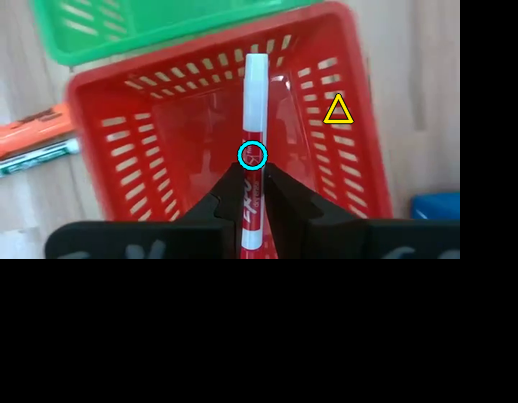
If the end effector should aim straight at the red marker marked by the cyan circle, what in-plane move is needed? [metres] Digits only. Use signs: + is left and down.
0.002, -0.012
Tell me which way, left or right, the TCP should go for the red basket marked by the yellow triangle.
right
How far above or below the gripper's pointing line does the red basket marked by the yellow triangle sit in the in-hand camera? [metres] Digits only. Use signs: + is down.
-0.029
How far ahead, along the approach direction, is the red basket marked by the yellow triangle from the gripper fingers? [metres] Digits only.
0.005
